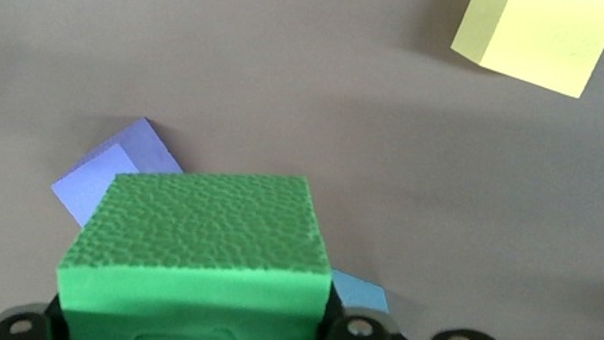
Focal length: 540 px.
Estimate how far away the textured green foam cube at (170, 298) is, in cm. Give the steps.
Real size ≈ 5.8 cm
Edges: (60, 298), (326, 298)
Size in pixels = 326 − 60 = 266 px
Depth = focal length × real size / size in pixels = 540 × 5.8 / 266 = 11.8 cm
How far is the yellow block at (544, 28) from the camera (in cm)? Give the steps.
Real size ≈ 8.0 cm
Edges: (470, 3), (602, 48)
Size in pixels = √((602 − 470)² + (48 − 3)²) = 139 px
Depth = focal length × real size / size in pixels = 540 × 8.0 / 139 = 31.1 cm
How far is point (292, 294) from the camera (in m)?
0.118
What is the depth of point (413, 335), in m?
0.425
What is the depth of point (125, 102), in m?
0.408
